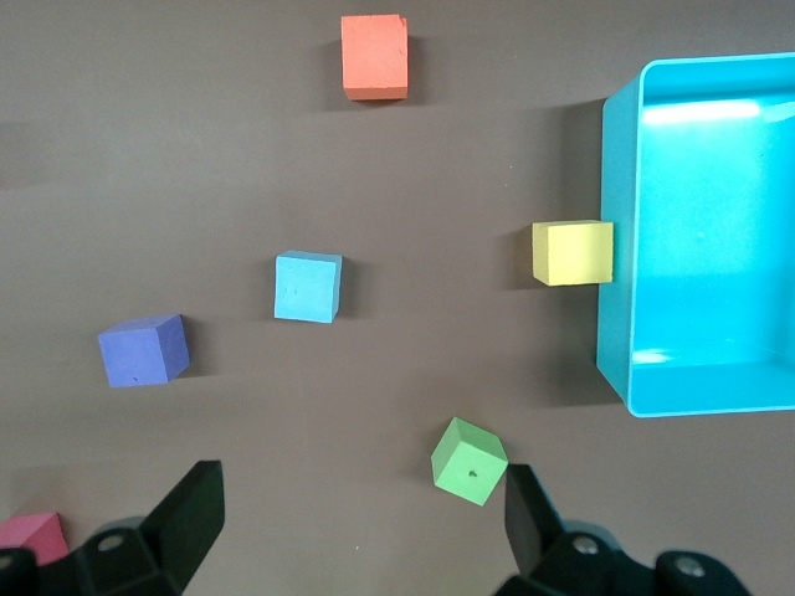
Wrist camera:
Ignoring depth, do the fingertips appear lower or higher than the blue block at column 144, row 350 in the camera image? Lower.
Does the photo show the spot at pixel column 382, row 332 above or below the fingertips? Above.
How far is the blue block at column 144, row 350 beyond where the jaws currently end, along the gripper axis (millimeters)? About 329 millimeters.
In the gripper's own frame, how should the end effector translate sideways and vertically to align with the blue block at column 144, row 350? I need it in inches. Left: 9.8 inches, down: 1.2 inches.
